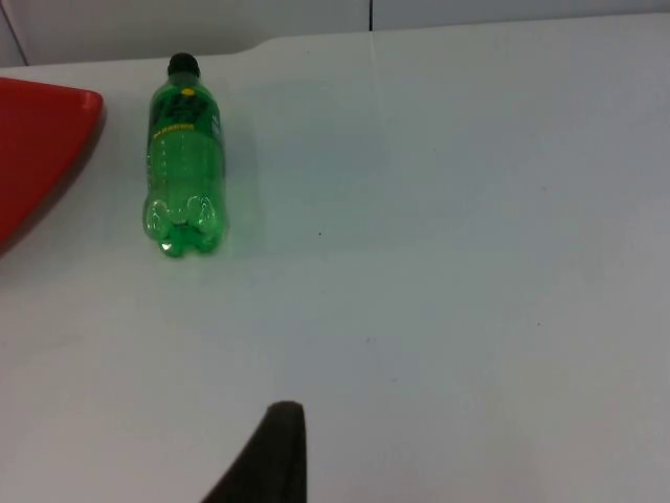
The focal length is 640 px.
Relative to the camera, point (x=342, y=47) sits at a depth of 0.710 m.
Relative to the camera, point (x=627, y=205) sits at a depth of 0.535 m.
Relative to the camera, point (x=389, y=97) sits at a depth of 0.647 m.
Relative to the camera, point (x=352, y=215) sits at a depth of 0.541 m.
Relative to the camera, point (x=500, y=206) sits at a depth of 0.540 m.
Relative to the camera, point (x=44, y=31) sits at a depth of 0.710 m.
